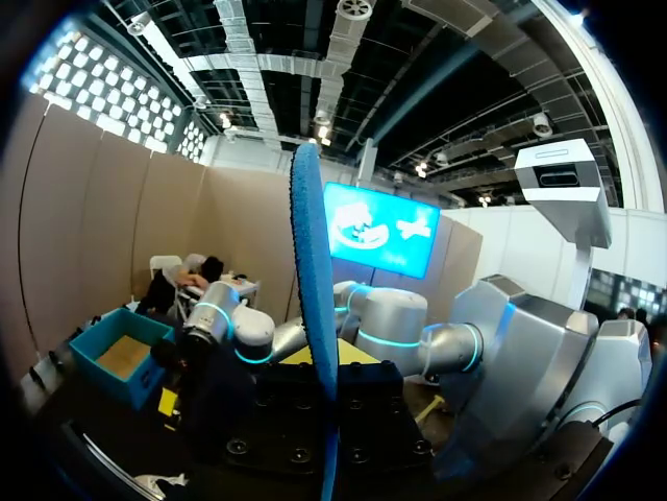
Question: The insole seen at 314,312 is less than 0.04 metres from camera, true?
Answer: No

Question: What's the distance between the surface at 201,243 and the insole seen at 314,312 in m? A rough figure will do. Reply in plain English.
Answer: It comes to 2.8 metres.

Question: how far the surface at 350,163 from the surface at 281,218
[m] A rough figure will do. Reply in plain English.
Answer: About 5.6 metres, straight-line.

